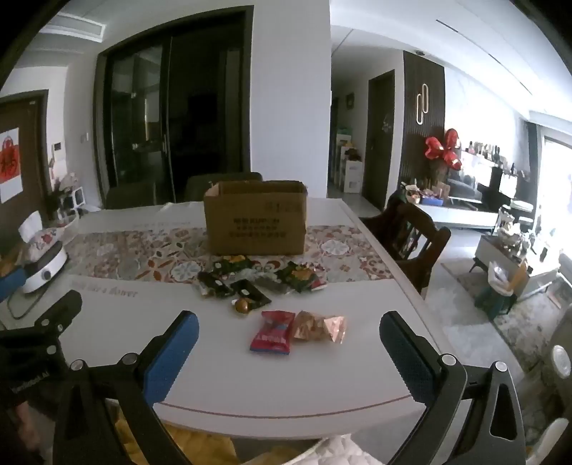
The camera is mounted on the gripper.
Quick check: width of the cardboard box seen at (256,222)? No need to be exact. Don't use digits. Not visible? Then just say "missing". Two hundred twenty-seven millimetres.
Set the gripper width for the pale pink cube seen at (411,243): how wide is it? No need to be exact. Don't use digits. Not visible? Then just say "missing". missing
